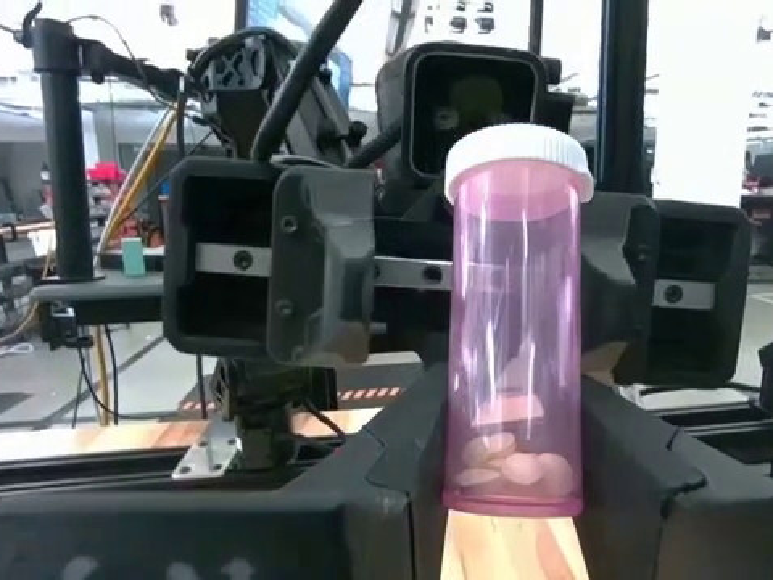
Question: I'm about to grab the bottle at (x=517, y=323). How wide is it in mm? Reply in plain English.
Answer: A grasp on the bottle at (x=517, y=323) requires a jaw opening of about 22 millimeters.

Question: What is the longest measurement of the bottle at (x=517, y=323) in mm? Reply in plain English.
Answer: Based on the photo, the length of the bottle at (x=517, y=323) is estimated at 66 millimeters.

